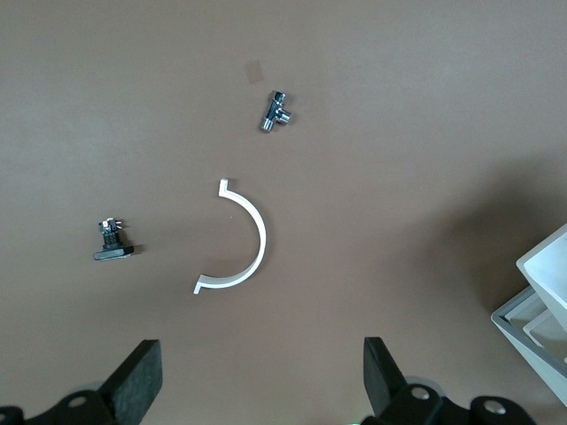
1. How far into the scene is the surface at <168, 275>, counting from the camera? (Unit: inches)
Somewhere near 23 inches.
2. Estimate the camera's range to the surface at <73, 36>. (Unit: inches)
Its depth is about 20 inches.
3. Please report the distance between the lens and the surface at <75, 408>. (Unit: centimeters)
The surface at <75, 408> sits about 10 centimeters away.
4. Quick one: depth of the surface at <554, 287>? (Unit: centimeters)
It's roughly 35 centimeters from the lens.
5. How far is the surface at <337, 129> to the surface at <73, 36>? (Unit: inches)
I get 16 inches.
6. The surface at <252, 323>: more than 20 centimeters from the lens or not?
yes
